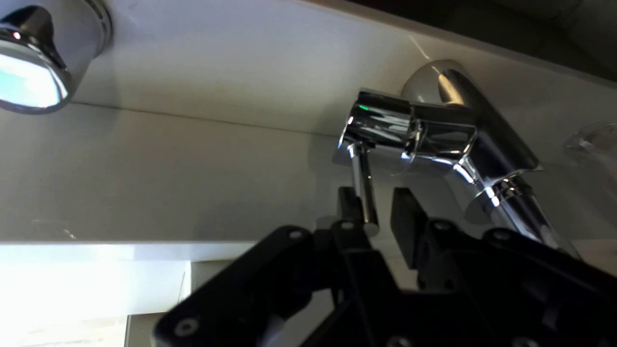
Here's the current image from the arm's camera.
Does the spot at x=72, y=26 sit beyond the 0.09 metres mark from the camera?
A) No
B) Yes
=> B)
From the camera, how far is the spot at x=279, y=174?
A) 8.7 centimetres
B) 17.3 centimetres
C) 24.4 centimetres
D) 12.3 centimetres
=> C)
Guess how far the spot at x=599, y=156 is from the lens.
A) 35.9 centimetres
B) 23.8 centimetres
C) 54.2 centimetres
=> A)
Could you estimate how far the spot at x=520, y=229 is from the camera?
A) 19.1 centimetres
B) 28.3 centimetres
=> A)
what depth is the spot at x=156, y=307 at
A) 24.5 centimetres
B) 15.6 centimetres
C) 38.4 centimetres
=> A)
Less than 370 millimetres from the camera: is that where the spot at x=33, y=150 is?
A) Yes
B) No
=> A)
